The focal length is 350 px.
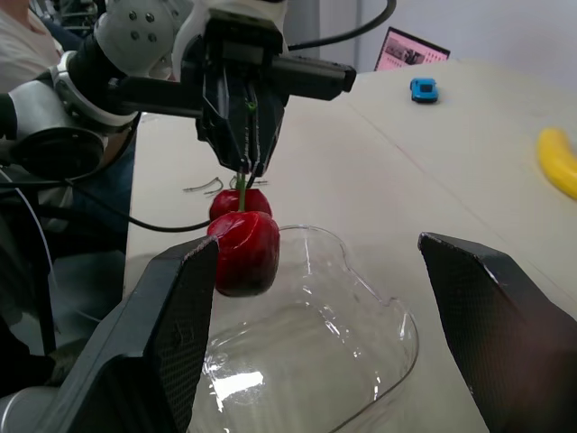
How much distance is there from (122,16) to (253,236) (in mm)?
204

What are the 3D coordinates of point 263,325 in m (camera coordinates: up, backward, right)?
(-0.094, -0.307, -0.023)

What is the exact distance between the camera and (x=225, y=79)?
0.459 feet

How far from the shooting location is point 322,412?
247 mm

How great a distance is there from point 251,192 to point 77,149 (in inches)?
8.40

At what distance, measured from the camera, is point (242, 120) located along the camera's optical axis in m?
0.120

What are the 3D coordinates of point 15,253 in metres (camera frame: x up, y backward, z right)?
(-0.094, -0.915, -0.719)

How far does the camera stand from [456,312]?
0.082 meters

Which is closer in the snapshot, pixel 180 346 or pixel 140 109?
pixel 180 346

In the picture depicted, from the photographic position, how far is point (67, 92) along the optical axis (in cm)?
26.5

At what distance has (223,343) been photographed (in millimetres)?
297

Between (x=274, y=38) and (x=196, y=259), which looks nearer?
(x=196, y=259)

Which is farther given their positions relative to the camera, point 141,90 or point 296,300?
point 296,300

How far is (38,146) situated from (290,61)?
21.7 cm

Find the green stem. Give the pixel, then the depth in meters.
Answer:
(242,190), 0.135 meters

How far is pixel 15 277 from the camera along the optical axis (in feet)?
3.046

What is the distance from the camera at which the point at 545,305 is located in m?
0.062

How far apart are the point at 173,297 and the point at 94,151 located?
0.905 feet
